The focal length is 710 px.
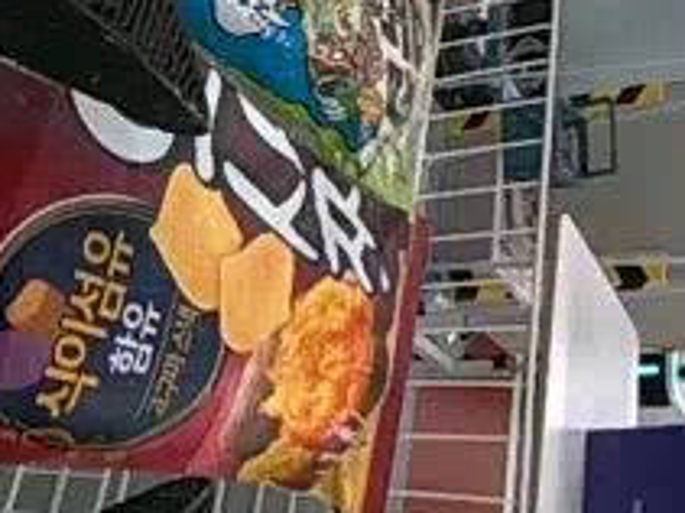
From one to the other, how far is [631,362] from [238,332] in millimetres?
1384

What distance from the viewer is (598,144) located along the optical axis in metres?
2.184

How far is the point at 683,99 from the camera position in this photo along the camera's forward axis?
2125 mm

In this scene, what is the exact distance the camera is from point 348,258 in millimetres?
283

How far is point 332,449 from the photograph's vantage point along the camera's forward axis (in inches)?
10.66

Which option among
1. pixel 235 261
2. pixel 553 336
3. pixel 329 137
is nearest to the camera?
pixel 235 261

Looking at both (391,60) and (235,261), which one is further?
(391,60)

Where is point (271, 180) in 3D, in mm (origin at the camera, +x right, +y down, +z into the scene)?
(-23, -26, 251)

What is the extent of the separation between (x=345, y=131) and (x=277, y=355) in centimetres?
12.9

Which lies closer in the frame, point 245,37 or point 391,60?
point 245,37

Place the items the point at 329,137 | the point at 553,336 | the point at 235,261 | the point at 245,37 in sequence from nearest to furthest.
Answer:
the point at 235,261
the point at 245,37
the point at 329,137
the point at 553,336

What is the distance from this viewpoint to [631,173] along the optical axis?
2.164 m

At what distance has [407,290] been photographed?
0.329 meters

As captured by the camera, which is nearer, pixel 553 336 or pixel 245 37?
pixel 245 37

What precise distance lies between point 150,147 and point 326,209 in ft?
0.267

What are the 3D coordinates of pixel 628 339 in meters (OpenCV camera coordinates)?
(0.608, 0.176, 1.420)

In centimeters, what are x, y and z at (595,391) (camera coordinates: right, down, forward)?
(45.5, 24.3, 120.6)

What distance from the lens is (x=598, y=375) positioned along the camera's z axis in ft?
4.069

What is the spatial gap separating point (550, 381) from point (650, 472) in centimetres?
22.0

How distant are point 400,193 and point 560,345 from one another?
79.6 cm

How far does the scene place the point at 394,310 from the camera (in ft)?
1.020

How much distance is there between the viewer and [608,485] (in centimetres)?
106.0

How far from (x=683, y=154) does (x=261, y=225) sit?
7.065 feet
